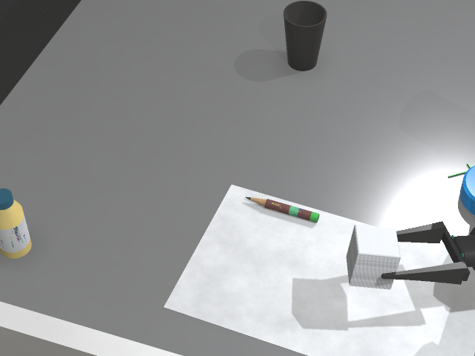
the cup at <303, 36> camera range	5.2 feet.
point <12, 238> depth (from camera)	4.4 feet.
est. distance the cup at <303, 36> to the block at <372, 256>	1.9 feet.
